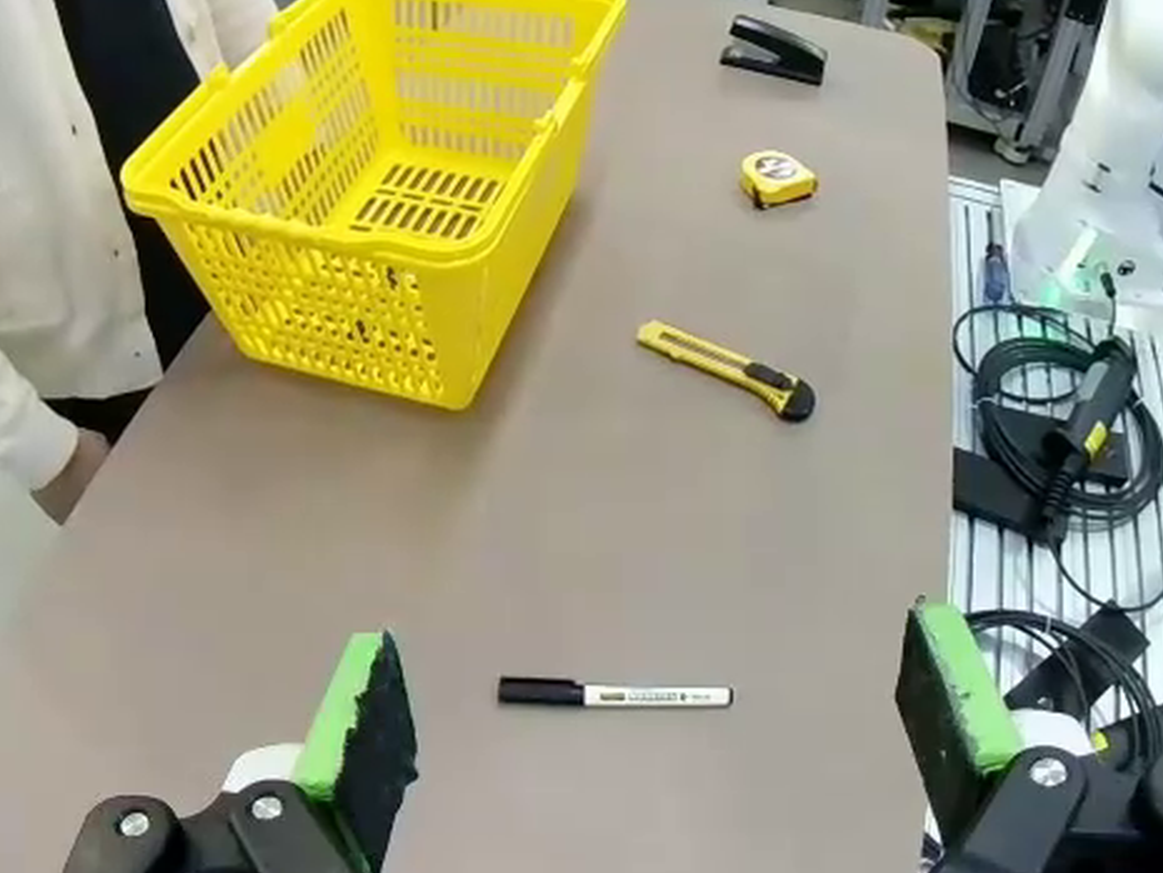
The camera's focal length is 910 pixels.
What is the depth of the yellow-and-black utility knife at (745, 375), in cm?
69.7
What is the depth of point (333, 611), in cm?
53.2
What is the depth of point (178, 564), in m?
0.542
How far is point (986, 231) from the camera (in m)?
1.052
